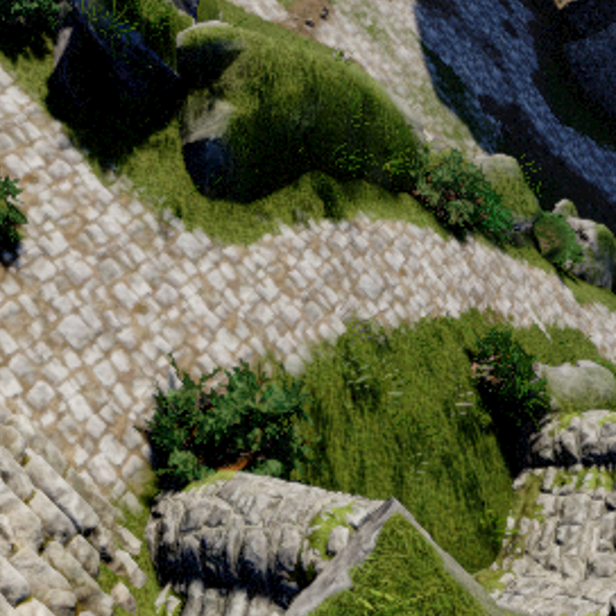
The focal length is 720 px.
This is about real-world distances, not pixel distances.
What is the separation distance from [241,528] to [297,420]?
11.9 feet

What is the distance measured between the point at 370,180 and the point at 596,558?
8219mm

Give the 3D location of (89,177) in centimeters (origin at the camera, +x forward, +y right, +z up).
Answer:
(1190, -376, 224)

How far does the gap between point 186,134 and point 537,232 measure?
40.4ft

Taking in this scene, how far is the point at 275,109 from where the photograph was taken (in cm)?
1390

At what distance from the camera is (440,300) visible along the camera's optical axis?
1614cm

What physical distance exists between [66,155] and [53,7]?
11.0ft

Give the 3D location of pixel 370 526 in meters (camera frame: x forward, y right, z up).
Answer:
(7.66, 0.54, -2.02)

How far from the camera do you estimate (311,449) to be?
40.4ft

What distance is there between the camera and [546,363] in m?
17.8

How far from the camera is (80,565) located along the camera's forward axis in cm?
865

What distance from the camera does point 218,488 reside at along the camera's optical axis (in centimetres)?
985

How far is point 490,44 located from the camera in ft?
101

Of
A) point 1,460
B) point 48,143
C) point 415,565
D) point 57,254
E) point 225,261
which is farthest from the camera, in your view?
point 225,261

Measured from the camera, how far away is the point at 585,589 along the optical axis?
40.4 feet

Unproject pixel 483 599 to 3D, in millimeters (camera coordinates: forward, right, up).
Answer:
(8232, 1685, -2798)

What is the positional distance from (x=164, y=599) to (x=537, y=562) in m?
6.95

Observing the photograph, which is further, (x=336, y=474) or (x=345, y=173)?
(x=345, y=173)

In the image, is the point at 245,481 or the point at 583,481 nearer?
the point at 245,481

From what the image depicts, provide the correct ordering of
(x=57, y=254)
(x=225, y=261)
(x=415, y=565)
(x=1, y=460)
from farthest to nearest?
(x=225, y=261) > (x=57, y=254) > (x=1, y=460) > (x=415, y=565)

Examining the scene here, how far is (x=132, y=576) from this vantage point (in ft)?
30.9

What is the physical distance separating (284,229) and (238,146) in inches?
72.8

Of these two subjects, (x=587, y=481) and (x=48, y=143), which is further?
(x=587, y=481)
